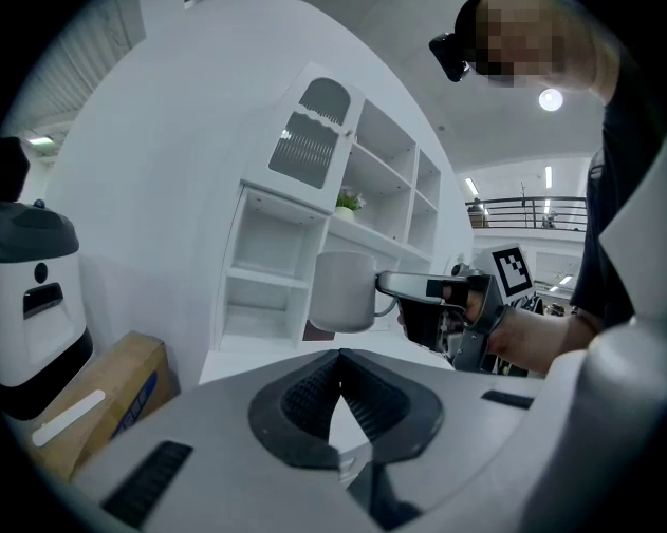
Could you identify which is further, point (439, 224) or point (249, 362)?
point (439, 224)

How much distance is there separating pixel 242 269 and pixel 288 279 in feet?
0.536

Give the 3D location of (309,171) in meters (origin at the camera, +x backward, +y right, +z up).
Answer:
(-0.463, -0.078, 0.305)

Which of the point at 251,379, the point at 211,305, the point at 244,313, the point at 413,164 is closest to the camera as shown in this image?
the point at 251,379

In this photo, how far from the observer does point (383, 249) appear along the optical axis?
0.909m

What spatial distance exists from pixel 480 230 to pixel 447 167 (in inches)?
130.26

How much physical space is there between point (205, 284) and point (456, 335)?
782 mm

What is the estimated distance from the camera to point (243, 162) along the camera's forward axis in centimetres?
36.4

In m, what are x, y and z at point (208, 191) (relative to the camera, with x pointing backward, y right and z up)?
(-0.521, -0.510, 0.308)

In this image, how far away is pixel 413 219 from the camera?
98.4 centimetres

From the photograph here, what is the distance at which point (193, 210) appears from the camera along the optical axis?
19.85 inches

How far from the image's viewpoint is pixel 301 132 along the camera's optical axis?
432mm

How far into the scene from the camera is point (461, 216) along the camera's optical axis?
1608 mm

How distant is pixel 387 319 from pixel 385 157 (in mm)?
1088

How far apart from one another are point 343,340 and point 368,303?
62.7 centimetres

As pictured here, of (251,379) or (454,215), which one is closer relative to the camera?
(251,379)

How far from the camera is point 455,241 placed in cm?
151.6

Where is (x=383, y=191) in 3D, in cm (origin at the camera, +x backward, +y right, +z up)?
(-83.5, 28.1, 42.8)

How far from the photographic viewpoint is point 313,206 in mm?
486

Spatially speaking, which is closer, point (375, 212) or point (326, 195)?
point (326, 195)

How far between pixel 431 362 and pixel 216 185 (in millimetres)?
1285

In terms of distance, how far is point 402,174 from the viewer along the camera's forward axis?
0.784 meters

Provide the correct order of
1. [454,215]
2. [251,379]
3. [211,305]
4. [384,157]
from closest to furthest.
1. [251,379]
2. [211,305]
3. [384,157]
4. [454,215]
